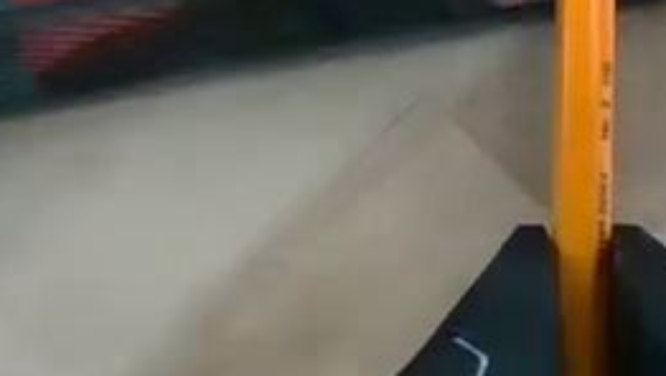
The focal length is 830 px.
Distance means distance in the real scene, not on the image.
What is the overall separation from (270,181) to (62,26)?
37 mm

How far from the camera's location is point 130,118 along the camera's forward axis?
148 millimetres

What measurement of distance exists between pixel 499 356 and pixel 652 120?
67 mm

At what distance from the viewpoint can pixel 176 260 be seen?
0.140m

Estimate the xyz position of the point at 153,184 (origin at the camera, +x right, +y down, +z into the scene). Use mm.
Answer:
(-28, -1, 144)

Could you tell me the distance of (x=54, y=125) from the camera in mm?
152

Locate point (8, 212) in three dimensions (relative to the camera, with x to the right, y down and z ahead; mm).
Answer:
(-51, 3, 151)

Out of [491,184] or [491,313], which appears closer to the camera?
[491,313]

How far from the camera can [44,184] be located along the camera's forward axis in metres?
0.150

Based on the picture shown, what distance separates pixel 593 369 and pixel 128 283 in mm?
79

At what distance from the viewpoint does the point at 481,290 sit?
0.084m

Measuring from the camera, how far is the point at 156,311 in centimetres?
14.0

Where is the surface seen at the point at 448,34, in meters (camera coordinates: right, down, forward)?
(0.019, -0.025, 0.133)

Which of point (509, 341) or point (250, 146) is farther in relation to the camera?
point (250, 146)

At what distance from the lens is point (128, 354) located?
5.52 inches

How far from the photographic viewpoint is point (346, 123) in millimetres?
136

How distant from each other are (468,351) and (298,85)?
0.077m

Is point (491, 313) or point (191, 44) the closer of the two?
point (491, 313)

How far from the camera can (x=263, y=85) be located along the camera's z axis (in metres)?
0.141

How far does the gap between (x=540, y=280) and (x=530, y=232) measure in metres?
0.018

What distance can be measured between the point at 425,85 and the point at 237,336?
0.160 ft
